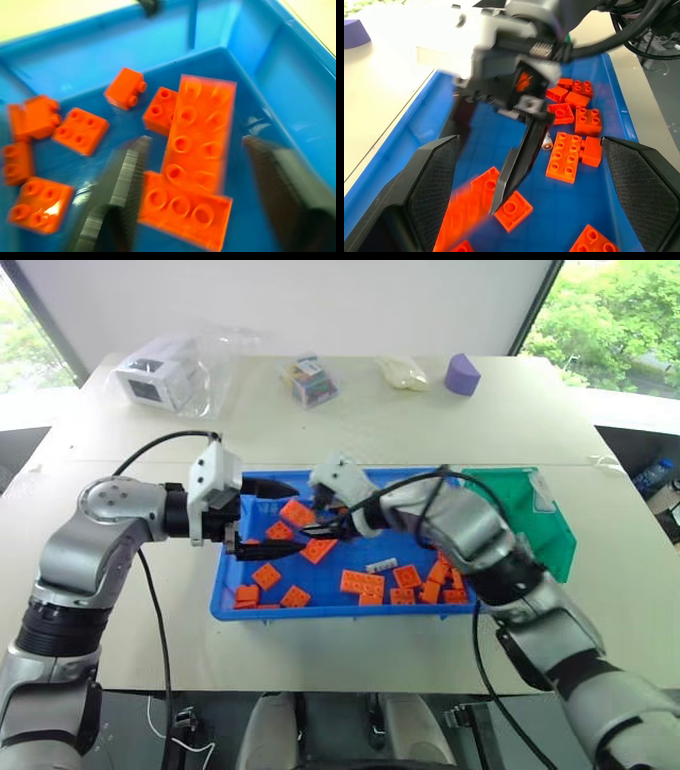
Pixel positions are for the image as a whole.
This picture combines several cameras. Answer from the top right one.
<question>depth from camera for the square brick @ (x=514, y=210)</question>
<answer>I'd say 7.3 in.</answer>
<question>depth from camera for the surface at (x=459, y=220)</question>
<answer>I'd say 7.3 in.</answer>
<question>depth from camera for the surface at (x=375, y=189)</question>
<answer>I'd say 6.6 in.</answer>
